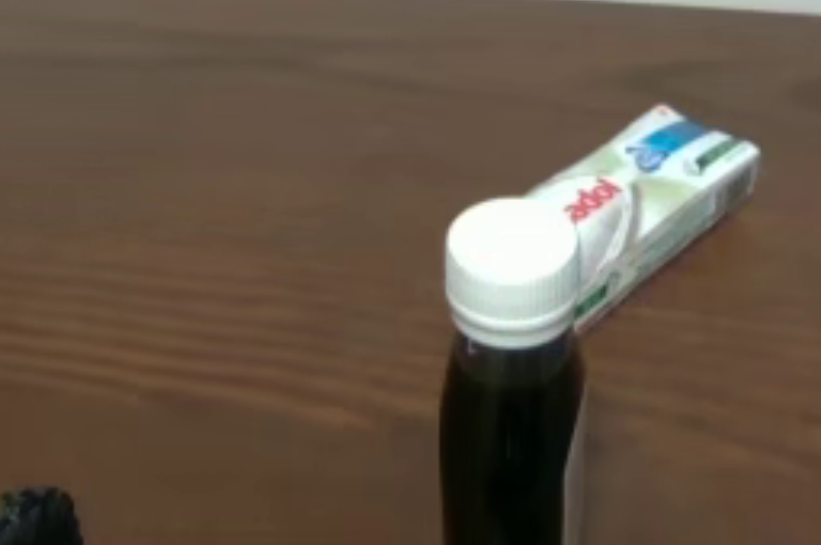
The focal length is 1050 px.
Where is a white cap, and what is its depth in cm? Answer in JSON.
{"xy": [508, 232], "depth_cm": 23.2}
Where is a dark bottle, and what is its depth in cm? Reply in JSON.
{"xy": [517, 367], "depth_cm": 23.4}
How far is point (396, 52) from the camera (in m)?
0.56
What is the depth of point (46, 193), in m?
0.44
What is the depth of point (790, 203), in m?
0.44
